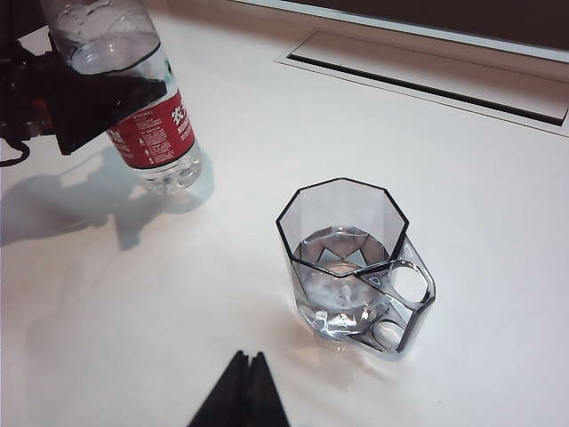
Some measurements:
the bottle left or right of hand = left
Image vertical correction to aim the gripper at the bottle = up
fingers to the bottle forward along the tool axis = 23.3 centimeters
